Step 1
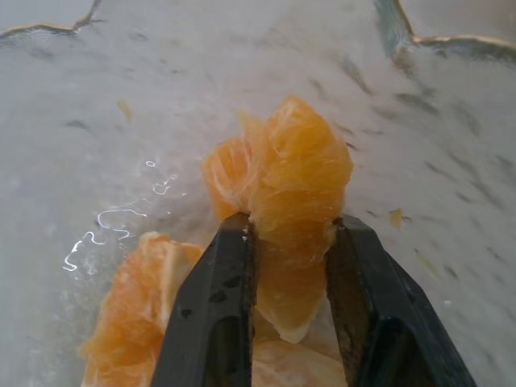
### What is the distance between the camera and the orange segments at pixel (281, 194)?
7.9 centimetres

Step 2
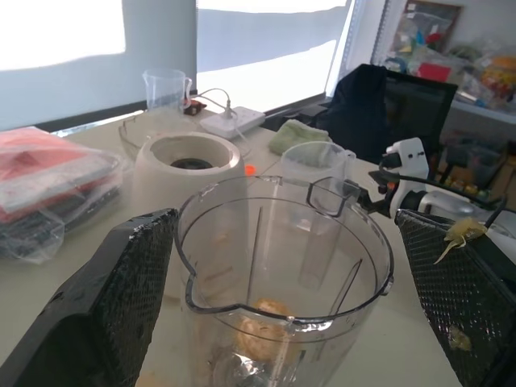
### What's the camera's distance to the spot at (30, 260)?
35.5 centimetres

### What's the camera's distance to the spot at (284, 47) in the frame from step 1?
12.4 centimetres

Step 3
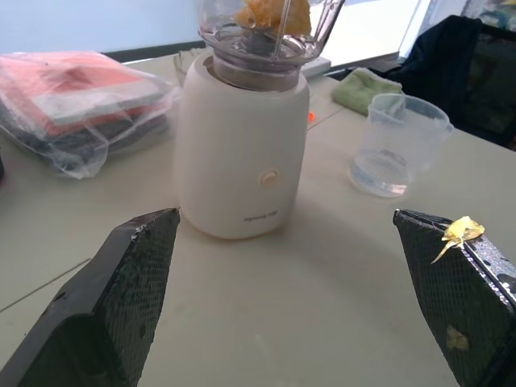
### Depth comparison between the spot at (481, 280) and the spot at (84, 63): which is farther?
The spot at (84, 63)

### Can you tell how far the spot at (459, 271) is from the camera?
6.8 centimetres

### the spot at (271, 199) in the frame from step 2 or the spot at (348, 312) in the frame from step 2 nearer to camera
The spot at (348, 312) in the frame from step 2

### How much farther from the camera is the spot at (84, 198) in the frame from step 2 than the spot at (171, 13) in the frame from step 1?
26.7 centimetres

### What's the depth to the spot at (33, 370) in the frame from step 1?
10.8 centimetres

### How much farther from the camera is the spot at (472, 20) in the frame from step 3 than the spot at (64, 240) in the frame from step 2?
69.0 centimetres

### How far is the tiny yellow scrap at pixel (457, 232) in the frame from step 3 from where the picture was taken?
7.2 centimetres

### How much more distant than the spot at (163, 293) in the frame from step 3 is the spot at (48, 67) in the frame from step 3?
33.9 centimetres

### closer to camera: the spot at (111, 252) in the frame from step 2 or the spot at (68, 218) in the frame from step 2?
The spot at (111, 252) in the frame from step 2

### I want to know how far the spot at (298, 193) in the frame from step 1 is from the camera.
7.9 centimetres

